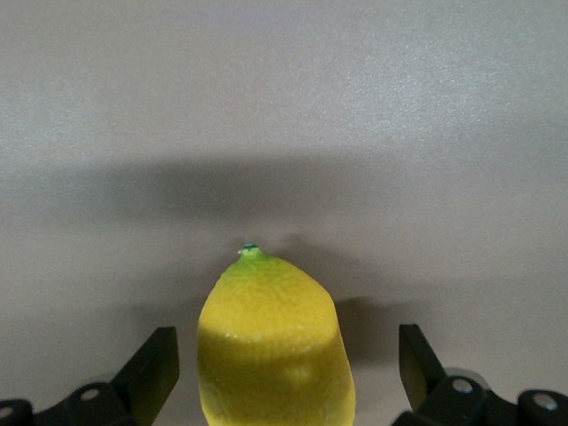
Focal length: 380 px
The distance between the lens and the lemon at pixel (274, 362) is 125 mm.
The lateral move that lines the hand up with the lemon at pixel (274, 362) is 3 mm left.
